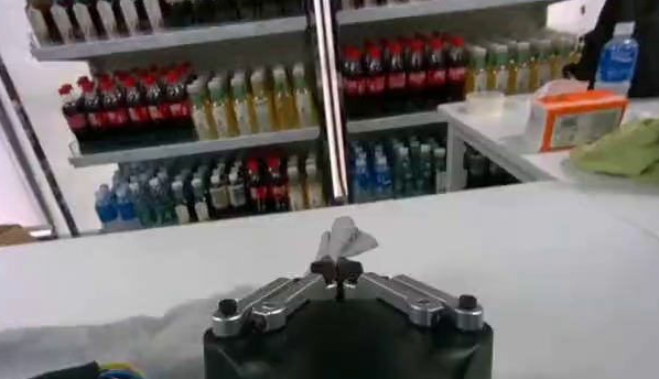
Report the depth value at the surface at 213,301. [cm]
Approximately 41 cm.
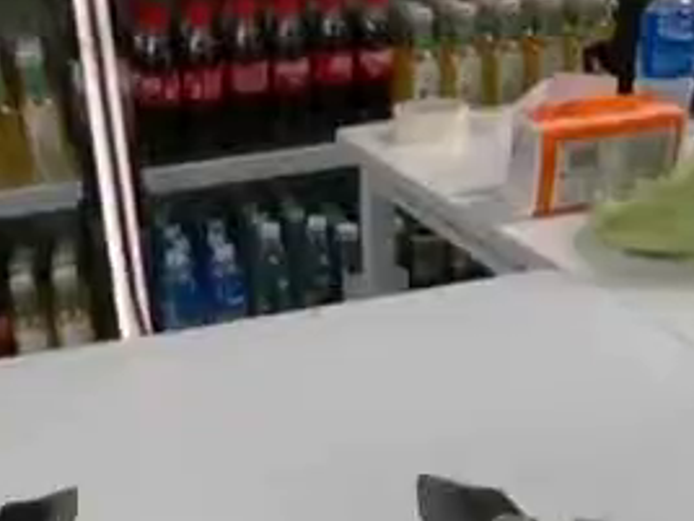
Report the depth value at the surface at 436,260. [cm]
Approximately 154 cm.
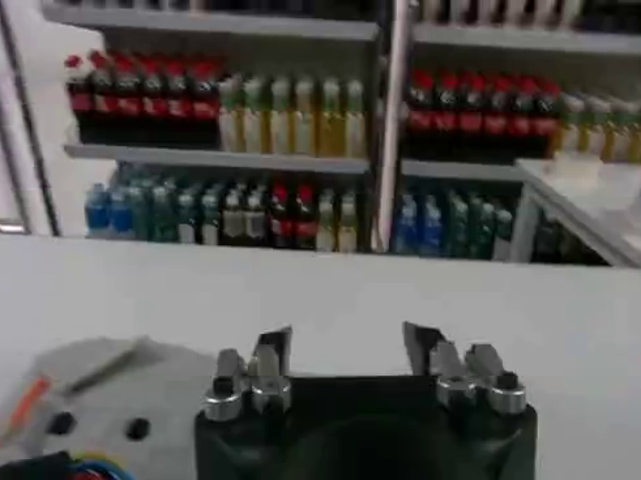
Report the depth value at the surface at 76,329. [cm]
Approximately 40 cm.
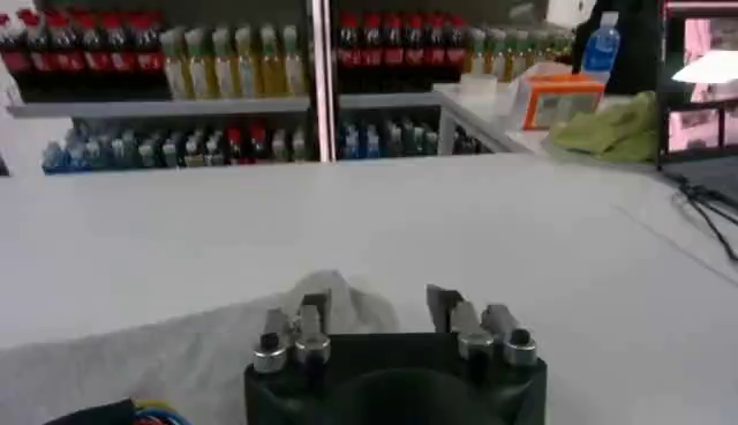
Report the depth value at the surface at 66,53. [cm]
Approximately 110 cm.
